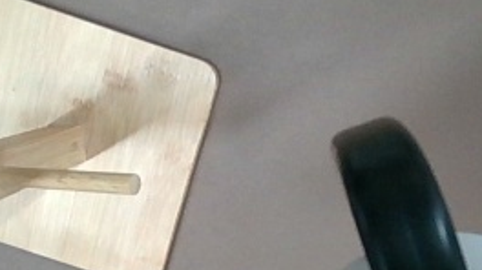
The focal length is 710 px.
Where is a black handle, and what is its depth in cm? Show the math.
Pixel: (391, 188)
Endpoints: (362, 243), (449, 214)
Size in the image = √((449 - 362)² + (243 - 214)²) = 92 px
Real size ≈ 1.5 cm
Distance from the camera = focal length × real size / size in the image = 710 × 1.5 / 92 = 11.6 cm
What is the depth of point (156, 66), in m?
0.453
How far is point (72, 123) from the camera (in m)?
0.461
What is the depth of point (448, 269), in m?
0.116
